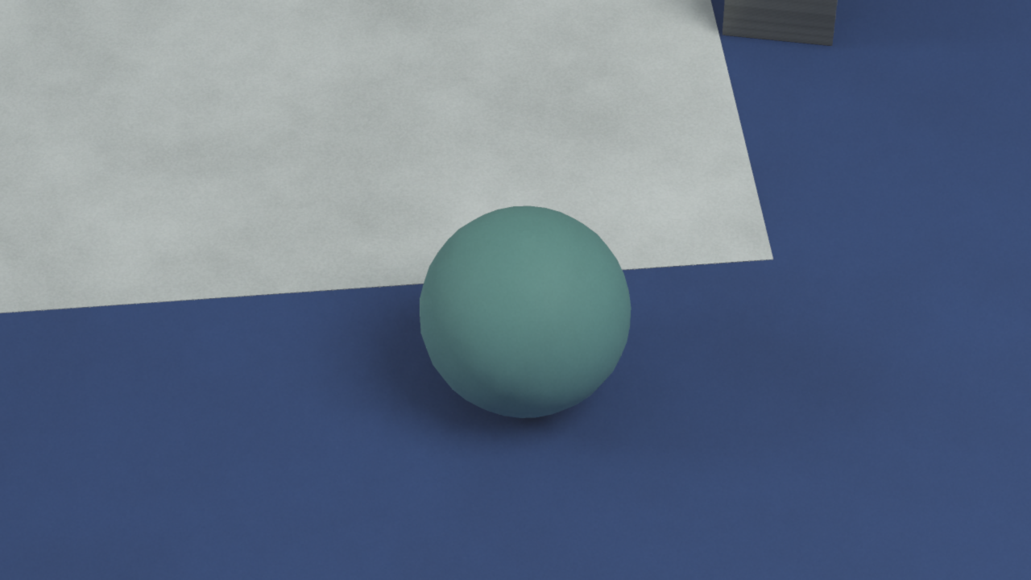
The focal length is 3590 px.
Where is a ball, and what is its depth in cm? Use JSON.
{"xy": [524, 312], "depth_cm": 93.6}
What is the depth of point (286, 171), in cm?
104.6
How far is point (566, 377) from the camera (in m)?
0.945
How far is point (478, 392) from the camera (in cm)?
95.1
